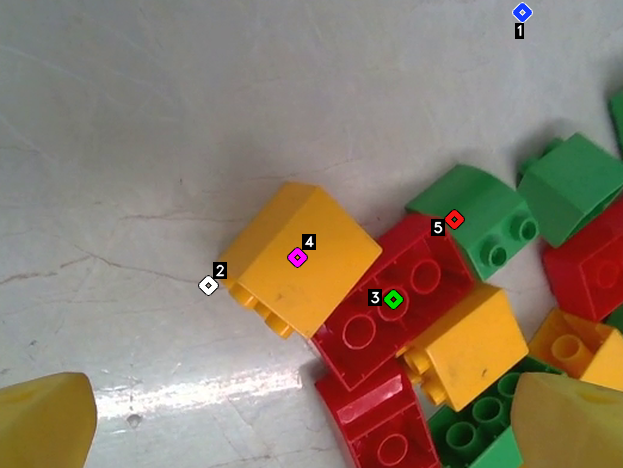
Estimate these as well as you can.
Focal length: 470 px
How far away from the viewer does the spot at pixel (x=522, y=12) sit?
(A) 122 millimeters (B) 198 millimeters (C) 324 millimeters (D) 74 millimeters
(B)
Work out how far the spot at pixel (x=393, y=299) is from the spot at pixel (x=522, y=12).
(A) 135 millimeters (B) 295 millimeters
(A)
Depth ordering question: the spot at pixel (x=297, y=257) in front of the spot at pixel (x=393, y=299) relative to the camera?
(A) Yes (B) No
(A)
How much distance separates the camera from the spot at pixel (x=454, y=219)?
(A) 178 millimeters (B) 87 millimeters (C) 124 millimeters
(A)
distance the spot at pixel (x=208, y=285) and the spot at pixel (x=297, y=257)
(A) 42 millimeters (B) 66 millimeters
(A)
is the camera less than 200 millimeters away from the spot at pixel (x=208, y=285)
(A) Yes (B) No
(A)
